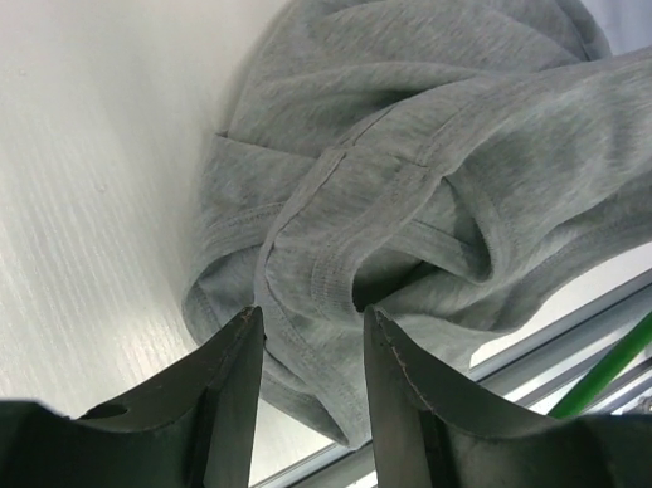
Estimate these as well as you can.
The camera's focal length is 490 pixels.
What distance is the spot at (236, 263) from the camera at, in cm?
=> About 19 centimetres from the camera.
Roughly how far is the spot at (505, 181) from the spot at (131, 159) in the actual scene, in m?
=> I get 0.15 metres.
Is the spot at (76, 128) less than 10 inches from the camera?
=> yes
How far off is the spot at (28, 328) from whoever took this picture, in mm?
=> About 198 millimetres from the camera.
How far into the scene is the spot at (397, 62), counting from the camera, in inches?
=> About 8 inches from the camera.
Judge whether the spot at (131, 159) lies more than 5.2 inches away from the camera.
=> yes
